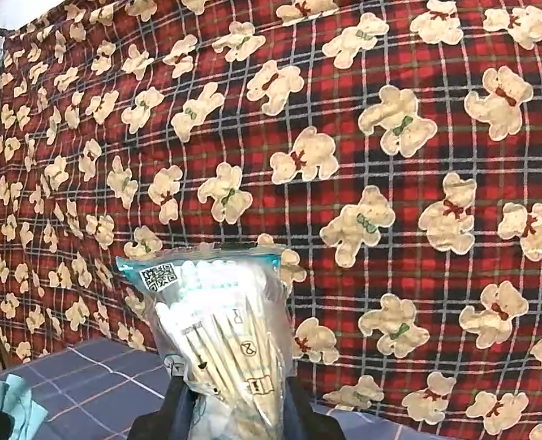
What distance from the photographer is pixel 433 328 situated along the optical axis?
32.0 cm

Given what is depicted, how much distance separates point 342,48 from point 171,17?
0.906 ft

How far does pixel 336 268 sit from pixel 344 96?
181 mm

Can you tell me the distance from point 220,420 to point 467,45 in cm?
37.8

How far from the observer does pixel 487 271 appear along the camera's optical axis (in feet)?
0.963

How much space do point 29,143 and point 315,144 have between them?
2.061ft

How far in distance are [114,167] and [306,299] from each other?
0.353m

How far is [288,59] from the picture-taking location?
378mm

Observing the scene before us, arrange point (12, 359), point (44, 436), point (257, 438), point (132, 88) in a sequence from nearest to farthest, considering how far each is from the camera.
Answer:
point (257, 438)
point (44, 436)
point (132, 88)
point (12, 359)

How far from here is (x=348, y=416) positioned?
0.355m

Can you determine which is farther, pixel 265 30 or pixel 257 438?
pixel 265 30

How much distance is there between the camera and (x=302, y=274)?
376 mm

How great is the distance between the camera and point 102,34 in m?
0.527

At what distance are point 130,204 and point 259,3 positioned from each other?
343mm

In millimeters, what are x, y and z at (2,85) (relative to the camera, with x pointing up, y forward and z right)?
(449, 736, -741)

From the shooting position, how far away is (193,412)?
0.313 feet

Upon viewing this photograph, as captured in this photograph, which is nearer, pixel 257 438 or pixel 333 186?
pixel 257 438

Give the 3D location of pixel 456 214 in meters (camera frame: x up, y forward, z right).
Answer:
(0.014, 0.304, 0.179)

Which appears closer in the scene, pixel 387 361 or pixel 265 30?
pixel 387 361

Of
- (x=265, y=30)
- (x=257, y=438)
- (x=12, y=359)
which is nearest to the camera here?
(x=257, y=438)

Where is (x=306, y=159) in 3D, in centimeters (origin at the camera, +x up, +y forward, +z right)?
(6.4, 36.4, 3.8)

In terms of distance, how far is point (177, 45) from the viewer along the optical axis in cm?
46.9

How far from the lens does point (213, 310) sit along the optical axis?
10.8cm
